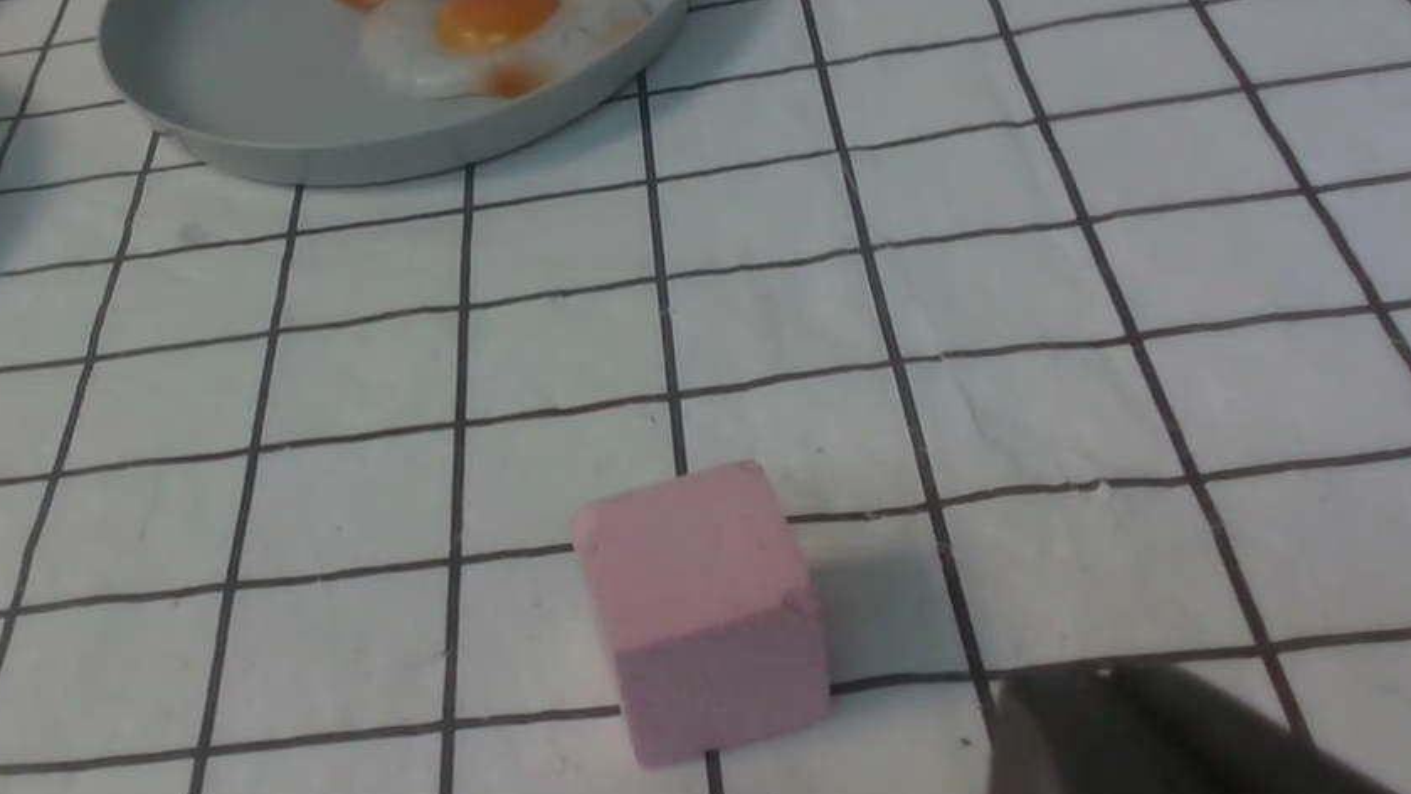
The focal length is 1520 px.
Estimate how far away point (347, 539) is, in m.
0.33
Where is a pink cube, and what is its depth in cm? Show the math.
Pixel: (707, 613)
Edges: (670, 482), (744, 742)
Span in pixels = sqrt((744 - 670)^2 + (742 - 482)^2) = 270 px
Actual span ≈ 4.7 cm
Depth = focal length * actual span / span in pixels = 1520 * 4.7 / 270 = 26.5 cm
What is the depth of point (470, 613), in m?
0.30
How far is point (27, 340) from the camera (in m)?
0.40
